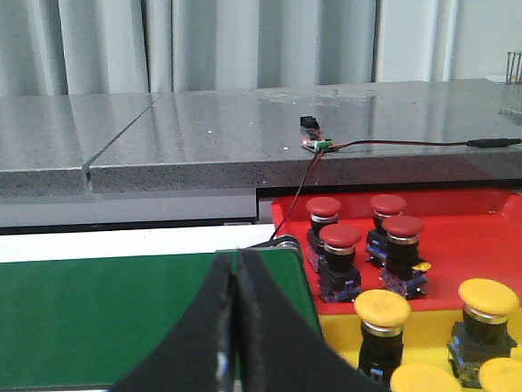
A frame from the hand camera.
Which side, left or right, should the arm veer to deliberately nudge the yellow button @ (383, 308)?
Right.

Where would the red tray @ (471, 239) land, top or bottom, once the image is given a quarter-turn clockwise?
Bottom.

